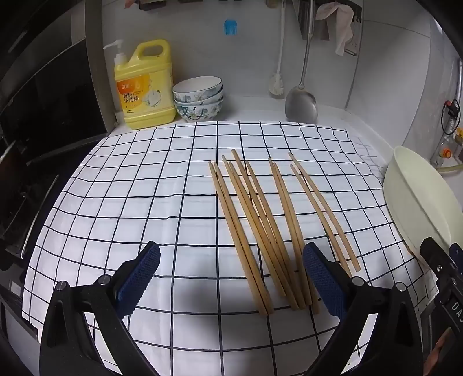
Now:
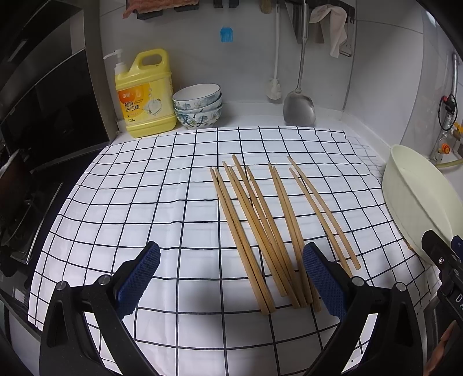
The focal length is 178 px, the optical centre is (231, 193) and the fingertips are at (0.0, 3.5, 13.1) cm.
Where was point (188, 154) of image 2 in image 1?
[187, 147]
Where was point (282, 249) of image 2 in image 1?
[281, 248]
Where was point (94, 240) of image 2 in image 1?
[88, 234]
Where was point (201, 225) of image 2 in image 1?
[199, 221]
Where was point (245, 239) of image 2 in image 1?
[244, 237]
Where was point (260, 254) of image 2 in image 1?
[259, 253]
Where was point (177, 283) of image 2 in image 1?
[173, 281]
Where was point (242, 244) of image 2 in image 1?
[241, 242]
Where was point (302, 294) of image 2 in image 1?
[301, 295]
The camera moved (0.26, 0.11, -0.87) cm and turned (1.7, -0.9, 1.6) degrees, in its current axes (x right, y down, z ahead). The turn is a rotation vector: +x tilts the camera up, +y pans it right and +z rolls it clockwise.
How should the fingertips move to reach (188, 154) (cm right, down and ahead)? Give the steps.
In image 1: (187, 147)
Lens distortion: small
With the camera's turn undone = (187, 147) rotated by (-1.7, 0.9, -1.6) degrees = (189, 154)
Shift in x = 189 - 188 = 1 px, too small to triangulate
Depth ≈ 33.9 cm
Right of the camera ≈ -8.4 cm
Down from the camera ≈ -7.6 cm
Offset = (right, down, depth) - fingertips = (-8.4, -7.6, 33.9) - (0.0, 3.5, 13.1) = (-8.4, -11.1, 20.8) cm
Between the fingers? no
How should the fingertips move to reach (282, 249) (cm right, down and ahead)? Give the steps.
In image 1: (281, 248)
Lens distortion: small
With the camera's turn undone = (281, 248) rotated by (-1.7, 0.9, -1.6) degrees = (286, 253)
Shift in x = 286 - 282 = 4 px, too small to triangulate
Depth ≈ 19.9 cm
Right of the camera ≈ 6.1 cm
Down from the camera ≈ 6.7 cm
Offset = (right, down, depth) - fingertips = (6.1, 6.7, 19.9) - (0.0, 3.5, 13.1) = (6.1, 3.2, 6.8) cm
Between the fingers? no
